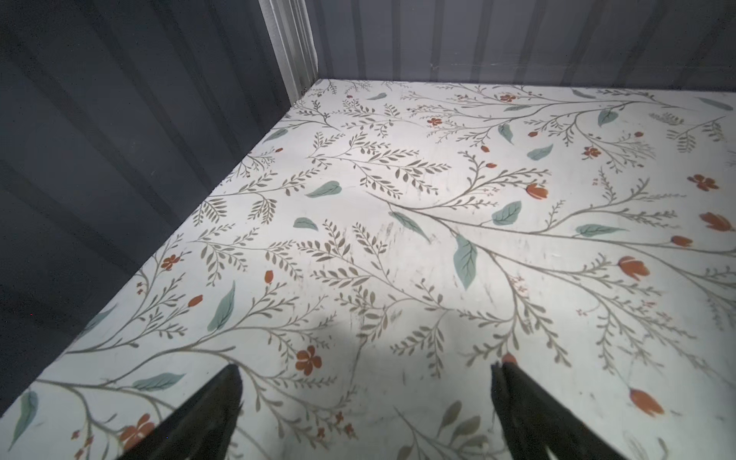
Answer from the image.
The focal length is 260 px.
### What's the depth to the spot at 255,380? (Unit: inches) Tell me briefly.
From where the picture was taken, the spot at 255,380 is about 5.6 inches away.

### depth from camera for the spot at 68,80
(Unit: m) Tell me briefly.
The distance between the lens and the spot at 68,80 is 0.189 meters.

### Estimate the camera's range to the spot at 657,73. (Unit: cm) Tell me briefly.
The spot at 657,73 sits 30.0 centimeters from the camera.

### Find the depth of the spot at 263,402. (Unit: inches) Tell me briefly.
Relative to the camera, the spot at 263,402 sits at a depth of 5.3 inches.

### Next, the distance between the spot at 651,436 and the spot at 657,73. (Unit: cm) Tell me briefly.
A string stretched from the spot at 651,436 to the spot at 657,73 would measure 38.3 centimeters.

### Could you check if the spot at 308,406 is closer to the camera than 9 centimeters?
no

